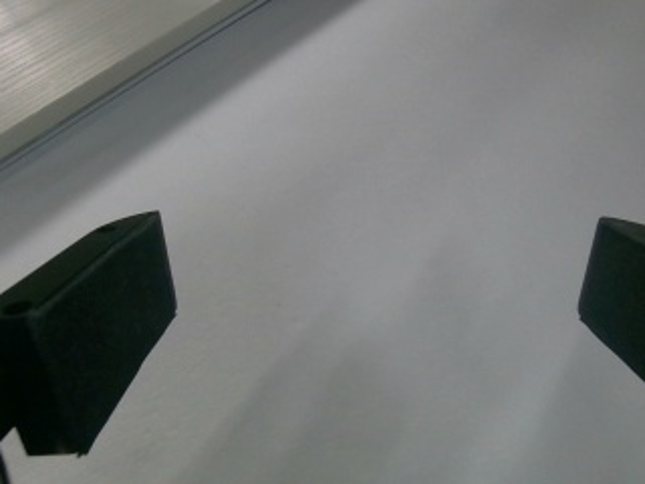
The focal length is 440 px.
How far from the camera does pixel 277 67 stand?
222 mm

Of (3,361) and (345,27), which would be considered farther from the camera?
(345,27)

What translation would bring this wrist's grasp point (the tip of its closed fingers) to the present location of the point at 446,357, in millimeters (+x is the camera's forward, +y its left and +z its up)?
(28, -24, -35)

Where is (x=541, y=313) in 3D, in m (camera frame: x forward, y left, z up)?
(0.145, -0.075, -0.024)

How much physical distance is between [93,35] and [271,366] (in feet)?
0.615

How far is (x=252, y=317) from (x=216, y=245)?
34mm

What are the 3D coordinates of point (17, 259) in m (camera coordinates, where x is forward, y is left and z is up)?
(0.169, 0.114, -0.006)

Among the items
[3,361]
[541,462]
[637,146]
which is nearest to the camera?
[3,361]

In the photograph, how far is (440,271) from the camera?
156mm

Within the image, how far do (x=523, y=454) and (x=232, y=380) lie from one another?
9.0 cm

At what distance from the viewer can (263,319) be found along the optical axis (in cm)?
15.0

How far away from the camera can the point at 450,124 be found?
0.195m

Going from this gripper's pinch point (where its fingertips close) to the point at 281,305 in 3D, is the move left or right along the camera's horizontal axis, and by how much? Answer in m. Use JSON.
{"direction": "left", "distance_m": 0.030}

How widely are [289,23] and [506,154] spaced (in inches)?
5.55

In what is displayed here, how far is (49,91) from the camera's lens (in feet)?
0.649

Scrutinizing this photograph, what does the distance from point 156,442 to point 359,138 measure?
138 millimetres

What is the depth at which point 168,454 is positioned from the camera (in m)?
0.129

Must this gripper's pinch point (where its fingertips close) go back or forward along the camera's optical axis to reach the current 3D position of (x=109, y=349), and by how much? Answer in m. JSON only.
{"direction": "back", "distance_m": 0.034}

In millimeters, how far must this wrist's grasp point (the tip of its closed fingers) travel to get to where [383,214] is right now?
61

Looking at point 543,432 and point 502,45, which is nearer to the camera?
point 543,432

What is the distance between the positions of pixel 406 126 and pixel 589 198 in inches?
3.23

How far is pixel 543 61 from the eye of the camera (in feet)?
0.704

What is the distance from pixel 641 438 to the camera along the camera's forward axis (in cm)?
12.2

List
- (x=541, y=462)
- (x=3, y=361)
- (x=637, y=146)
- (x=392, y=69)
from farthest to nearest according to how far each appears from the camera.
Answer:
(x=392, y=69) > (x=637, y=146) > (x=541, y=462) > (x=3, y=361)

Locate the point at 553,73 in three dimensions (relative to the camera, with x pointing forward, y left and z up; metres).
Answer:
(0.209, -0.114, 0.083)

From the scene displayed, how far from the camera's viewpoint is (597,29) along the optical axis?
0.226m

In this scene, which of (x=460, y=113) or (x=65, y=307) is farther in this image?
(x=460, y=113)
